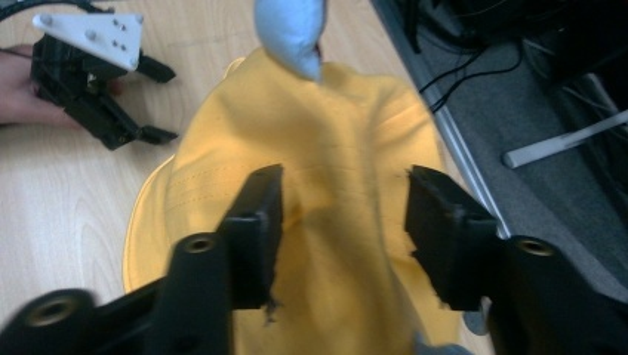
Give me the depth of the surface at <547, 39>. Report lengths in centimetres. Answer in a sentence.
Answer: The camera is separated from the surface at <547, 39> by 169cm.
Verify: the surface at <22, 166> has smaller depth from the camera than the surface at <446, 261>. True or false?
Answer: False.
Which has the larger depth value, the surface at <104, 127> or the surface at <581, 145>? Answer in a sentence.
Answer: Out of the surface at <104, 127> and the surface at <581, 145>, the one further from the camera is the surface at <581, 145>.
